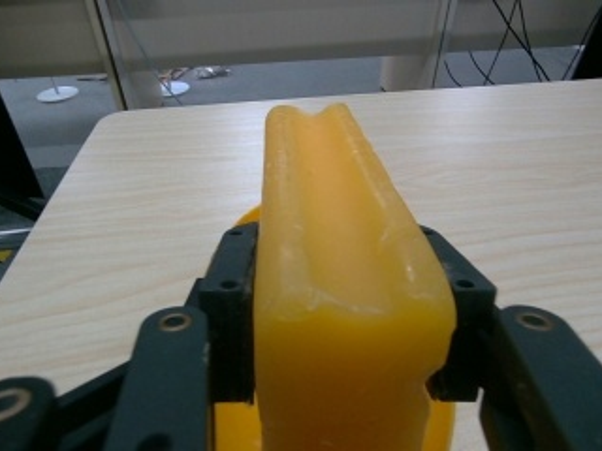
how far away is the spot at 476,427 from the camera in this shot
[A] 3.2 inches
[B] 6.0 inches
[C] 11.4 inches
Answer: [B]
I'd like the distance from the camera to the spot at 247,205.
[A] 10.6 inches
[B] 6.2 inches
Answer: [A]
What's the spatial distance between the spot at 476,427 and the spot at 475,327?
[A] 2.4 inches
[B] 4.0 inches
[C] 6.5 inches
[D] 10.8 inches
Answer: [B]
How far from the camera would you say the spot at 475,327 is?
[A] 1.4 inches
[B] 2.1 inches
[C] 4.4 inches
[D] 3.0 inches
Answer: [D]
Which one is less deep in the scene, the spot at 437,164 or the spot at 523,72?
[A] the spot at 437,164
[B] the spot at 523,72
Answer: [A]
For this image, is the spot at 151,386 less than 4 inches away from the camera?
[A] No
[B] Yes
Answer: [B]
